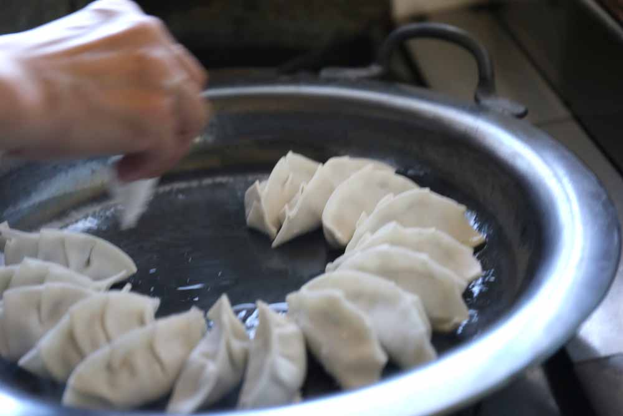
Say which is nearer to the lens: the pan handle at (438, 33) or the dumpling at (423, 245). The dumpling
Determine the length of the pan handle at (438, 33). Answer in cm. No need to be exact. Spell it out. Fifteen centimetres
